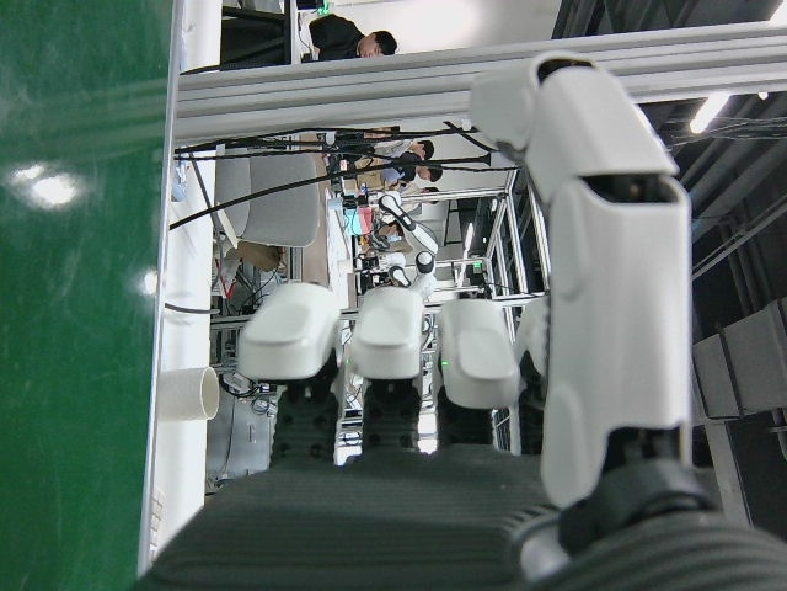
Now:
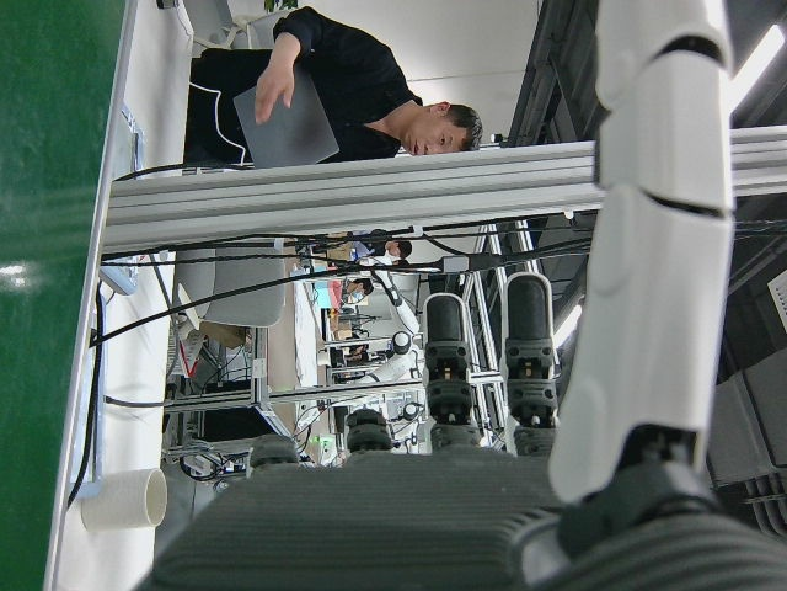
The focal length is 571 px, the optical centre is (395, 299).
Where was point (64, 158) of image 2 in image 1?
[142, 48]
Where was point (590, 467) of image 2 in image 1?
on the gripper
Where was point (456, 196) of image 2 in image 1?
hidden
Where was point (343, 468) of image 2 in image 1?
on the gripper
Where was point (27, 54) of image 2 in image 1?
out of view
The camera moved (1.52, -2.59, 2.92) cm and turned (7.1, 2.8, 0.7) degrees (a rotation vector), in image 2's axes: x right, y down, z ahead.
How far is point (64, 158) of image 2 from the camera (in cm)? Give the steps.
Match in image 1: (142, 48)
Lens distortion: small
Corrected for the turn = (142, 48) rotated by (-7.1, -2.8, -0.7) degrees = (118, 127)
Parallax in x = 118 - 64 = 54 px
Pixels from centre = 118 - 395 = -277 px
Depth = (focal length · move right - pixels from centre · move ahead) / parallax = (571 · 1.52 - (-277) · 2.92) / 54 = (867.92 - (-808.84)) / 54 = 1676.76 / 54 = 31.1 cm
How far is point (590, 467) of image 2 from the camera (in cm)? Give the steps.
Match in image 1: it moves with the camera, so can't triangulate
Estimated depth ≈ 9.2 cm
